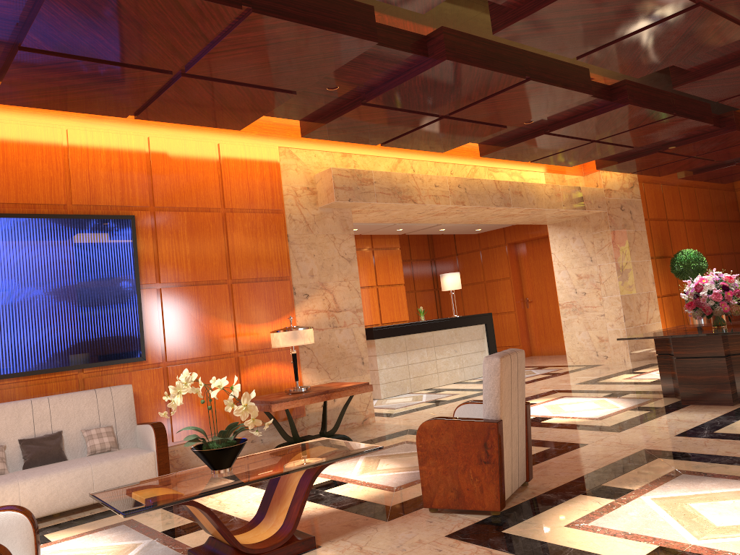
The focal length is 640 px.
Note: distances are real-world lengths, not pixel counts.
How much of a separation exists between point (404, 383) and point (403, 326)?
0.93 meters

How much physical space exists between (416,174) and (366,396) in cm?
302

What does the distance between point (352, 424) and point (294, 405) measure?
1717 millimetres

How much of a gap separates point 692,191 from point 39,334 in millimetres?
13971

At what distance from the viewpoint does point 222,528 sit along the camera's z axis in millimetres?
3416

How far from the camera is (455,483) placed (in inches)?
157

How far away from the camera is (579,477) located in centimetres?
453

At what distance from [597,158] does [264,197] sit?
518 cm

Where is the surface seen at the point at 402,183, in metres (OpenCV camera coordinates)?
(0.43, -0.90, 8.50)

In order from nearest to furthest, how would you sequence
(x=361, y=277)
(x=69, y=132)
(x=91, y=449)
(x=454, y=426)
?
(x=454, y=426), (x=91, y=449), (x=69, y=132), (x=361, y=277)

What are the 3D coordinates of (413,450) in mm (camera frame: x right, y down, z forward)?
(415, 1884, 6072)

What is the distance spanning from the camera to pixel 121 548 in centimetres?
412

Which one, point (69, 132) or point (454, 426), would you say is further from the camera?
point (69, 132)

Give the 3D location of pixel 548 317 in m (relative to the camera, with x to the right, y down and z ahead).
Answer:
(4.09, 1.50, 14.65)

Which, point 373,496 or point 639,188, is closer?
point 373,496

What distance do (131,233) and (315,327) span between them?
2.43m

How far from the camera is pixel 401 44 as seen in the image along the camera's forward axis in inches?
203

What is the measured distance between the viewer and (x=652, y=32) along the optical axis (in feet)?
16.8

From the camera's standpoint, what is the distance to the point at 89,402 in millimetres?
5696

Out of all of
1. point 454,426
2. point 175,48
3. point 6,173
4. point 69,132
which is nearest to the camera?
point 454,426

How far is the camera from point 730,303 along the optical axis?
691 centimetres

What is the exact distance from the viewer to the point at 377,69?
5.47 meters

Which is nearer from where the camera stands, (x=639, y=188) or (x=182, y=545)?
(x=182, y=545)
